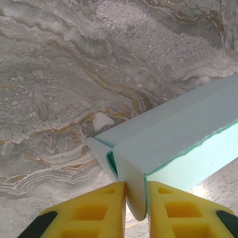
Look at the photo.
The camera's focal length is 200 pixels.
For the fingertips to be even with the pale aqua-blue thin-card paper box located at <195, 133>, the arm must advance 2.3 cm.
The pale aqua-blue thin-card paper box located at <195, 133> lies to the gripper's right.
